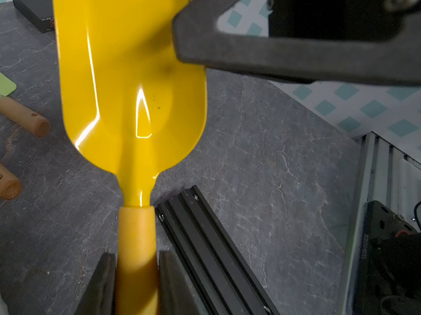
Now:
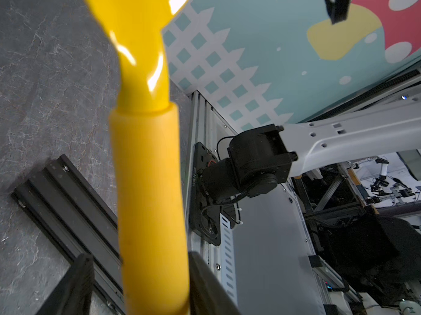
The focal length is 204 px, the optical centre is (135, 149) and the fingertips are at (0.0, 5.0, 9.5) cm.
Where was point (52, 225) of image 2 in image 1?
[181, 241]
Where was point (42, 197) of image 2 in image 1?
[176, 216]
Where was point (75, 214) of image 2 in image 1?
[202, 240]
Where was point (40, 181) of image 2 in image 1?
[176, 203]
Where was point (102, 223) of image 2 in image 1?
[226, 257]
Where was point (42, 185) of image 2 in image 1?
[177, 207]
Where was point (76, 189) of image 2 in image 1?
[204, 218]
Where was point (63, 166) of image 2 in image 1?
[194, 195]
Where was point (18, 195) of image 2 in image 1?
[159, 210]
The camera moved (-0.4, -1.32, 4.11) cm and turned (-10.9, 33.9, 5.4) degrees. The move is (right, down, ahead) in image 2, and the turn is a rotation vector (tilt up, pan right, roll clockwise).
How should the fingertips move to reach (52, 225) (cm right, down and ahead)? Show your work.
Match in image 1: (181, 241)
Lens distortion: small
Without the rotation = (181, 241) rotated by (10.9, -33.9, -5.4) degrees = (63, 200)
Disparity in y = 200 - 225 = -25 px
Pixels from centre = 200 - 149 = 51 px
Depth = (focal length * move down - pixels from centre * move ahead) / disparity = (204 * (-1.32) - 51 * 4.11) / (-25) = (-269.28 - 209.61) / (-25) = -478.89 / (-25) = 19.2 cm
Right of the camera: about -7.8 cm
Down from the camera: about 6.7 cm
Offset = (right, down, depth) - fingertips = (-7.8, 6.7, 19.2) - (0.0, 5.0, 9.5) = (-7.8, 1.7, 9.7) cm
Would the fingertips close on that exact spot? no
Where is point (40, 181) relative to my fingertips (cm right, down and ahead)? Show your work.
Match in image 1: (176, 203)
Lens distortion: small, but non-square pixels can throw off triangulation
Estimated depth: about 19.4 cm
Right of the camera = (x - centre x) * depth / focal length = (40 - 135) * 19.4 / 204 = -9.0 cm
Down from the camera = (y - centre y) * depth / focal length = (181 - 149) * 19.4 / 204 = 3.0 cm
Offset = (right, down, depth) - fingertips = (-9.0, 3.0, 19.4) - (0.0, 5.0, 9.5) = (-9.0, -2.0, 9.9) cm
Would the fingertips close on that exact spot? no
